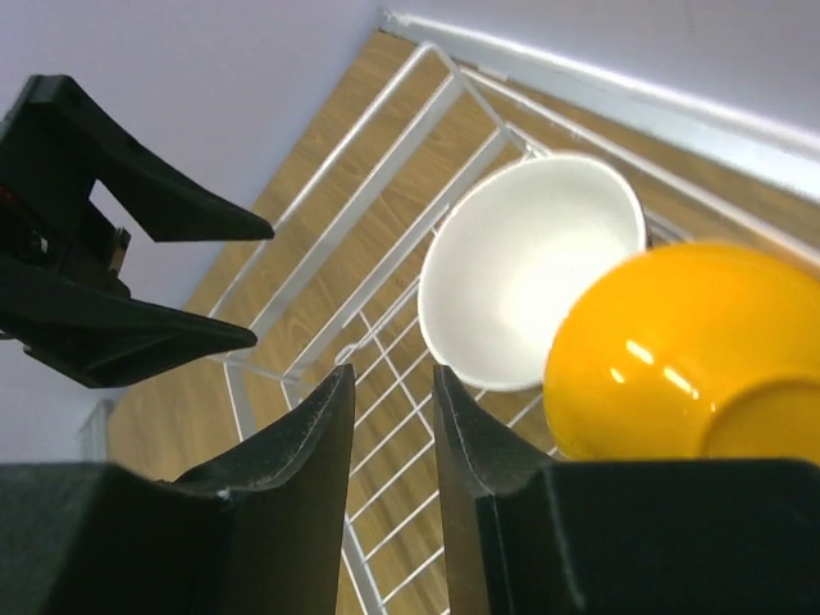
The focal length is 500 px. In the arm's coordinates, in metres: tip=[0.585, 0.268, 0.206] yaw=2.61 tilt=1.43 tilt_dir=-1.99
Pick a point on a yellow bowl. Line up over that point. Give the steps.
Yellow bowl: pixel (687, 355)
Going straight down, the gripper lands at: (608, 474)
Gap right in the image ≈ 0.071 m
Gap up in the image ≈ 0.004 m
Image right, in the arm's axes = (cos(yaw), sin(yaw)) = (cos(2.61), sin(2.61)) = (-0.862, 0.507)
Image up, in the arm's axes = (-sin(yaw), cos(yaw)) = (-0.507, -0.862)
Move = gap right * image right + gap up * image up = 0.071 * (-0.862, 0.507) + 0.004 * (-0.507, -0.862) = (-0.063, 0.033) m
Goal = tip + move = (0.585, 0.268) + (-0.063, 0.033) = (0.522, 0.301) m
Length of the move = sqrt((-0.063)^2 + 0.033^2) = 0.071 m
Lined up before the move (within 0.02 m)? 0.071 >= 0.02, so no
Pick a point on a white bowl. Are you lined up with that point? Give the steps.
White bowl: pixel (551, 223)
Going straight down, the gripper lands at: (608, 474)
Gap right in the image ≈ 0.021 m, after correcting for the viewing angle (in raw pixels, the point is left of the landing spot)
Gap up in the image ≈ 0.112 m
Image right, in the arm's axes = (cos(yaw), sin(yaw)) = (cos(2.61), sin(2.61)) = (-0.862, 0.507)
Image up, in the arm's axes = (-sin(yaw), cos(yaw)) = (-0.507, -0.862)
Move = gap right * image right + gap up * image up = 0.021 * (-0.862, 0.507) + 0.112 * (-0.507, -0.862) = (-0.075, -0.086) m
Goal = tip + move = (0.585, 0.268) + (-0.075, -0.086) = (0.510, 0.182) m
Length of the move = sqrt((-0.075)^2 + (-0.086)^2) = 0.114 m
Lined up (within 0.02 m)? 0.114 >= 0.02, so no
